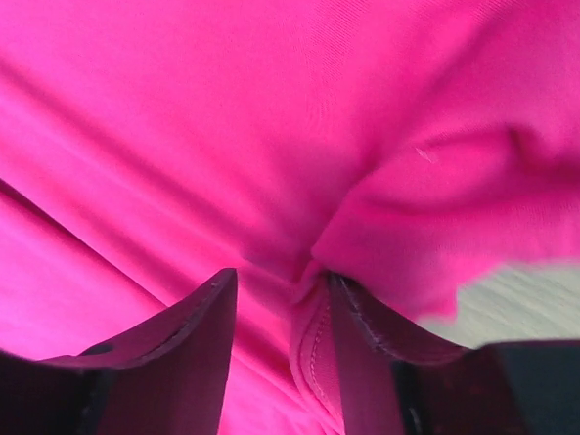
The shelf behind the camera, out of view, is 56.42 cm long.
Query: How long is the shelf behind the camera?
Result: 56.42 cm
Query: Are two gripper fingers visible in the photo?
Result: Yes, two are visible
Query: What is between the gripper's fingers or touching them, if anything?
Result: Bright pink cloth
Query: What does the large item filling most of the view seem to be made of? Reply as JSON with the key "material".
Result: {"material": "fabric"}
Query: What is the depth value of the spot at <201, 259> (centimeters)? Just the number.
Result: 16.5
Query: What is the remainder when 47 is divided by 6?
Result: The remainder is 5, because 6 times 7 is 42 and 47 minus 42 is 5.
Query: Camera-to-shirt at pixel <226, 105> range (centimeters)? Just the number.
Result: 13.1
